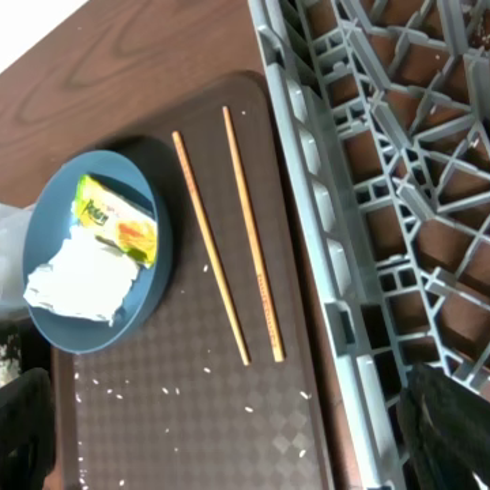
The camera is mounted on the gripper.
Input: Going to the wooden chopstick at (274,332) and then back again, does the gripper move rightward first, in the camera's view?
Output: yes
Input: In the picture, is moving to the bowl at (80,335) from the centre a move towards or away from the left edge?
Output: towards
Input: Which side should I shove the bowl at (80,335) from, left or right, so it slides out of the frame across the closer side edge?
Output: right
